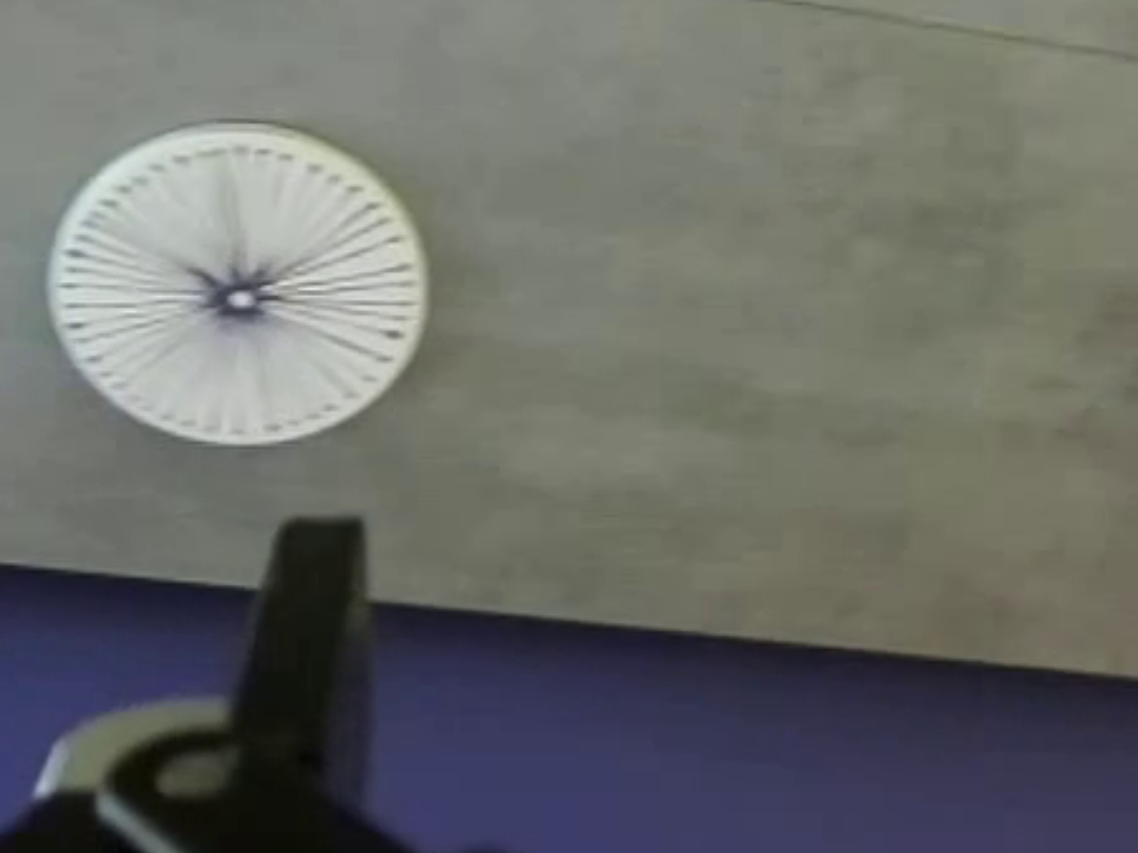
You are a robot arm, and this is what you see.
What's the range from the camera to the white patterned disc at <235, 251> in inches? No need to be exact. Leave out the unit.

20

Width across the white patterned disc at <235, 251>, please. (Unit: inches) No need to be exact. Leave out the unit.

4

